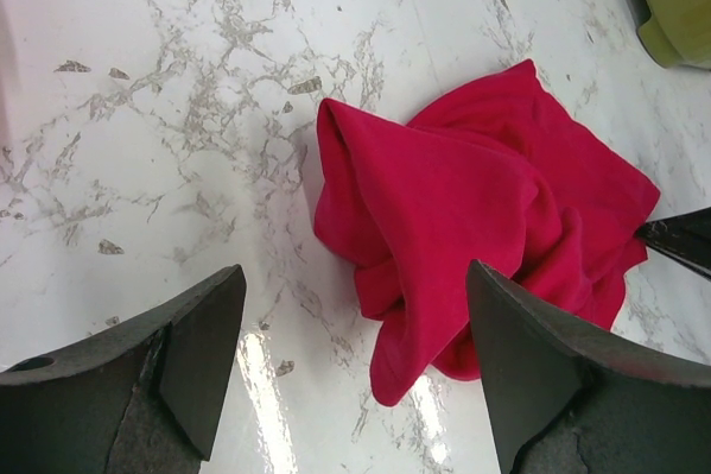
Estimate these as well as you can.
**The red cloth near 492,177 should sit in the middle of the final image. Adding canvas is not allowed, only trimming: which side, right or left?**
left

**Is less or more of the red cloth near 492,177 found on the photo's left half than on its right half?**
less

